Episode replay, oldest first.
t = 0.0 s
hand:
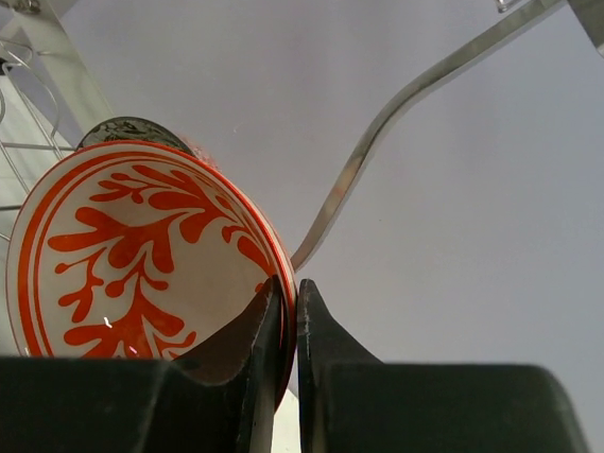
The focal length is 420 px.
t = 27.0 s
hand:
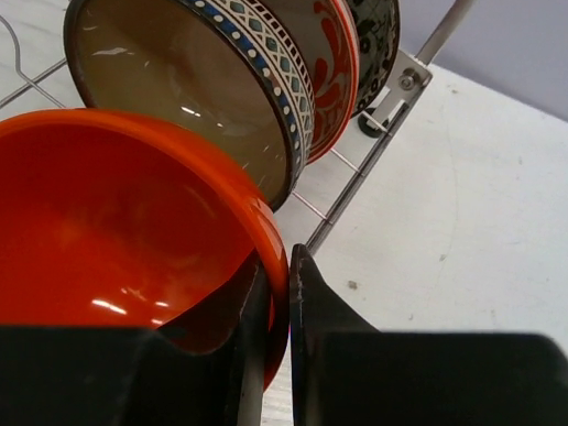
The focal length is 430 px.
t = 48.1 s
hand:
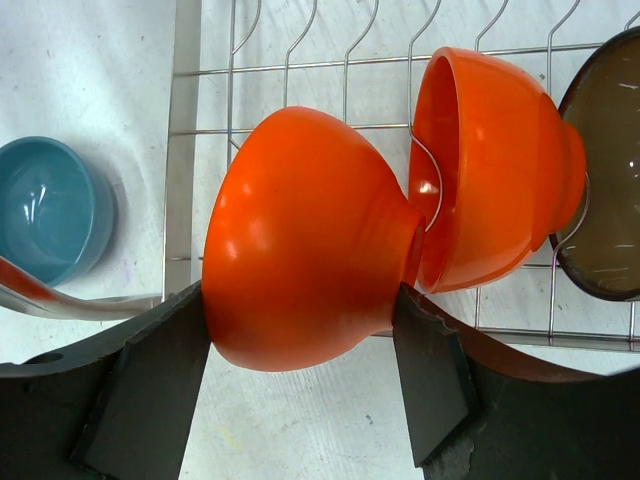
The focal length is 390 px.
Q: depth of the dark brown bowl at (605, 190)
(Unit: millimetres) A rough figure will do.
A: 199 mm
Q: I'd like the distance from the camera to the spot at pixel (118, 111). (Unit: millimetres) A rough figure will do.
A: 326 mm
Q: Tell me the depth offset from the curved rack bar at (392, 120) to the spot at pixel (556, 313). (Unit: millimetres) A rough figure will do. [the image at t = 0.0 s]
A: 150 mm
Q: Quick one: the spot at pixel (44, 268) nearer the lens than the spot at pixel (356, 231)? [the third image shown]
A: no
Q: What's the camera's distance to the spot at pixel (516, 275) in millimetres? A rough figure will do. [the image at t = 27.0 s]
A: 311 mm
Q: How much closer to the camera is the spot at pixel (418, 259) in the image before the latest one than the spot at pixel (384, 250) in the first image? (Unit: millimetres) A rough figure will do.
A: 94 mm
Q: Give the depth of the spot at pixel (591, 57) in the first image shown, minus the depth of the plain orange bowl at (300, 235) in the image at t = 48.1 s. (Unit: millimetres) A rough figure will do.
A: 187 mm
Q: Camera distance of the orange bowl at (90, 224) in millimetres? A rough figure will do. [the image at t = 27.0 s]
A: 170 mm
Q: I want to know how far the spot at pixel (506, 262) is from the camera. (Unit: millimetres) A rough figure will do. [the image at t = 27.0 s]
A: 312 mm
